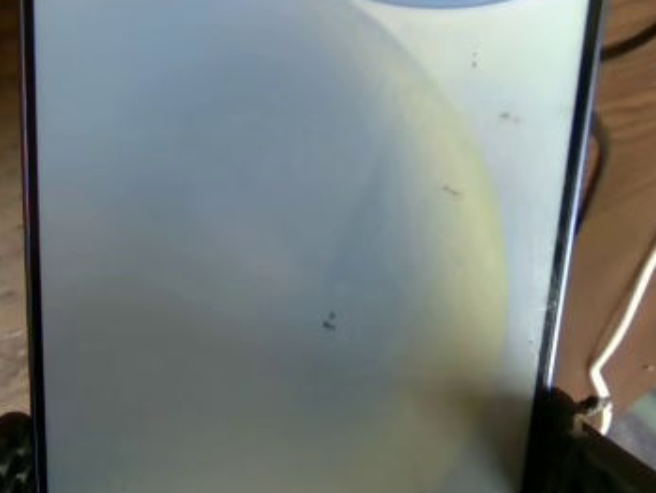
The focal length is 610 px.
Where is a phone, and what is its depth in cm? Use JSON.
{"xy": [309, 51], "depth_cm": 7.0}
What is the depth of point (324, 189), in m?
0.07
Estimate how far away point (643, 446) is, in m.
0.95
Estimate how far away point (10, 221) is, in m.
0.15
